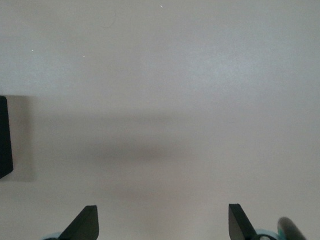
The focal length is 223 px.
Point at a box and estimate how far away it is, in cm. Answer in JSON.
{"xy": [0, 138], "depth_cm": 58.9}
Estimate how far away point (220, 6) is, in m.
0.552
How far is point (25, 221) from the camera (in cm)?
68.3
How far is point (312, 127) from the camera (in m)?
0.593
